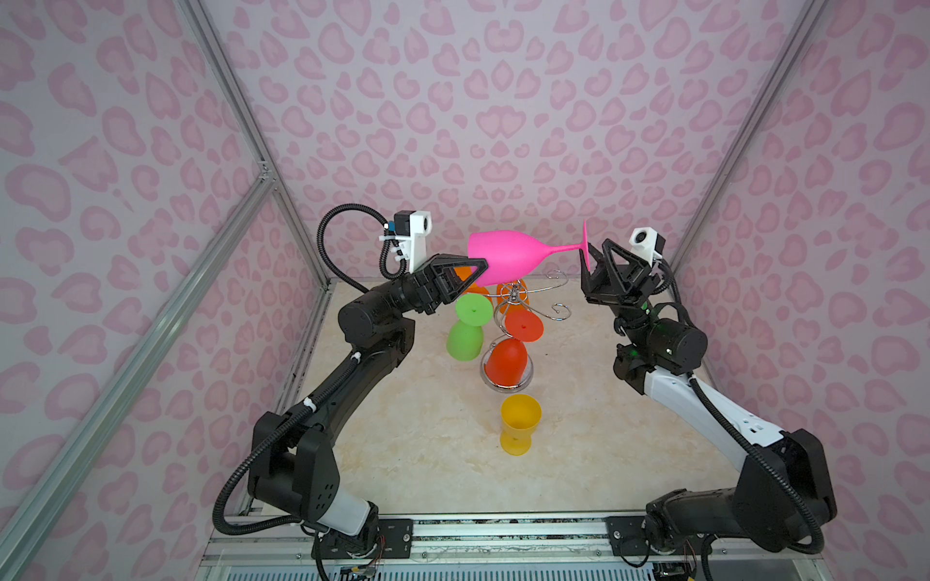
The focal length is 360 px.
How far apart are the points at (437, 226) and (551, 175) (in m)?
0.357
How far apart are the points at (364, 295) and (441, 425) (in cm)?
49.0
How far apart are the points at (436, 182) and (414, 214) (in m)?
0.531
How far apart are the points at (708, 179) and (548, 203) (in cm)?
43.7
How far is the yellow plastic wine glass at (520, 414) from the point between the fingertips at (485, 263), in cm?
43.7
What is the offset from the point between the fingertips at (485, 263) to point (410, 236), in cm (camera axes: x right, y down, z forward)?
-10.7, -3.6, -0.8
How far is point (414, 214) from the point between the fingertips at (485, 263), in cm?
12.1
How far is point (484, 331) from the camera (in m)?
0.809
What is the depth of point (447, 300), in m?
0.540
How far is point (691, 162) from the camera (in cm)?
95.8
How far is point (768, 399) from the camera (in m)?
0.863
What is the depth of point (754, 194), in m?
0.900
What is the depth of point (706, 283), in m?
1.089
